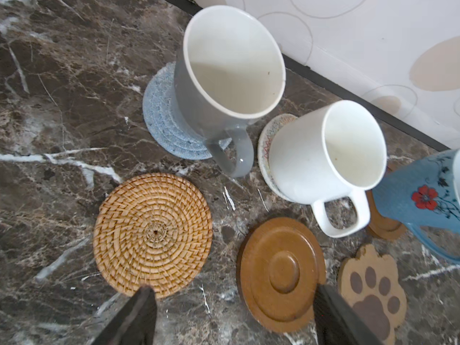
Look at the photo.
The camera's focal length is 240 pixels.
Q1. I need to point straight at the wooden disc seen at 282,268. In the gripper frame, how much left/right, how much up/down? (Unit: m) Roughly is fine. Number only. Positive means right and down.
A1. (0.05, 0.13)

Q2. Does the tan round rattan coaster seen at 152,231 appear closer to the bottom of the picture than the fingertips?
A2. no

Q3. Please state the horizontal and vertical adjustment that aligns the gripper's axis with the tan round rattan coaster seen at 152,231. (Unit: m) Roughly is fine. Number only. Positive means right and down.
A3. (-0.07, 0.07)

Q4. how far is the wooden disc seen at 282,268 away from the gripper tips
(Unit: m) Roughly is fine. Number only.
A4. 0.19

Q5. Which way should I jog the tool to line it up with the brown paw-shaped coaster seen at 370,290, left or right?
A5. right

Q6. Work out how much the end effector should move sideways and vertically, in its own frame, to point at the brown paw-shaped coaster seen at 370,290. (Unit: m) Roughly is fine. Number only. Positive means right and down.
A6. (0.18, 0.19)

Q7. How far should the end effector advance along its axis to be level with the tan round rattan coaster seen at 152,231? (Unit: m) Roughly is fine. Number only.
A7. 0.11

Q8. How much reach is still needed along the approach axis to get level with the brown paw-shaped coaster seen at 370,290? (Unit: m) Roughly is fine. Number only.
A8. 0.15

